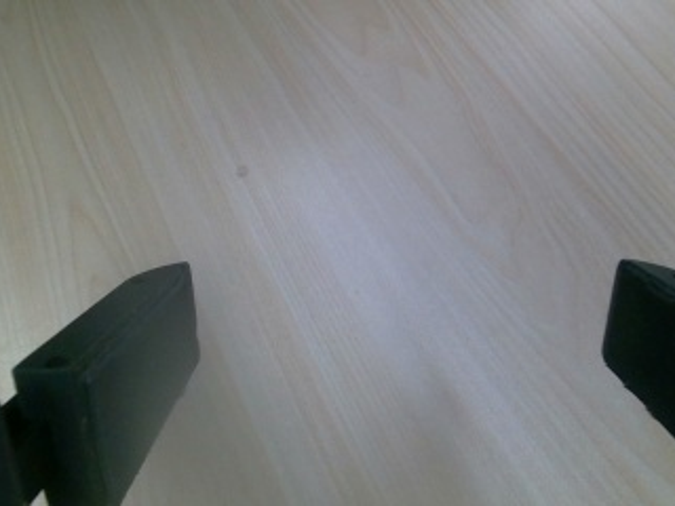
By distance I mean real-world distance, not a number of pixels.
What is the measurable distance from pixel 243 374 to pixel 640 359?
14.5 centimetres

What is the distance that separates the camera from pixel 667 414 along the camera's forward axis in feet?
0.25

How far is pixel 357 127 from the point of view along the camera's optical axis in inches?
9.02

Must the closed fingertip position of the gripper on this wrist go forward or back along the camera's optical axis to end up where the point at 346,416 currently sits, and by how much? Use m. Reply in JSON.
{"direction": "forward", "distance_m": 0.067}

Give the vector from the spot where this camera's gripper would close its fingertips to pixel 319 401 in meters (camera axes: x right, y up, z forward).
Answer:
(-0.021, -0.052, 0.070)

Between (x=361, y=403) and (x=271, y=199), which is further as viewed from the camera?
(x=271, y=199)

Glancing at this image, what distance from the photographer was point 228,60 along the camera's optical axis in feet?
0.82

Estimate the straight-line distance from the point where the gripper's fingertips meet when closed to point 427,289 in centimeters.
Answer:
8.8

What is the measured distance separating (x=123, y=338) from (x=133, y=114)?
204 mm

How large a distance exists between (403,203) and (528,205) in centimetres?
5.7

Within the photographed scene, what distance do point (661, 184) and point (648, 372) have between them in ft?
0.55

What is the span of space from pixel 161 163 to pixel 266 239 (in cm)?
6.9

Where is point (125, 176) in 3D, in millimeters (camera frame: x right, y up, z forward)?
(-102, 37, 227)

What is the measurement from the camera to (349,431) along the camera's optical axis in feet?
0.58

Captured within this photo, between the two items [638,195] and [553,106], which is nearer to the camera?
[638,195]

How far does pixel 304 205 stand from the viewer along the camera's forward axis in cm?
21.5

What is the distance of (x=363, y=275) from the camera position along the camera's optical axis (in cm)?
20.0

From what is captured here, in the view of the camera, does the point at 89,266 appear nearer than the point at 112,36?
Yes

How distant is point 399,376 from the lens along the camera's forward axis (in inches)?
7.22

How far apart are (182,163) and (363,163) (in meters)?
0.09

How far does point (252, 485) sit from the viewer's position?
0.566 feet

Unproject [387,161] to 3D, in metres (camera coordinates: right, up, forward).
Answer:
(0.024, 0.044, 0.221)

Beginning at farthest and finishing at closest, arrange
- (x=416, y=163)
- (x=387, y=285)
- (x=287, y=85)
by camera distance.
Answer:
(x=287, y=85) > (x=416, y=163) > (x=387, y=285)

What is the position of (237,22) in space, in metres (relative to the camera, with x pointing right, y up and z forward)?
(-0.056, 0.131, 0.262)

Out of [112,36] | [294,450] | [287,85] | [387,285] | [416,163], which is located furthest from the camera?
[112,36]

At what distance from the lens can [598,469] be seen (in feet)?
0.54

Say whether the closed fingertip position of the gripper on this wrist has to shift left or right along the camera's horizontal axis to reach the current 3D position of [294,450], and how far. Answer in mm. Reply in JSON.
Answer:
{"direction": "left", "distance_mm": 31}
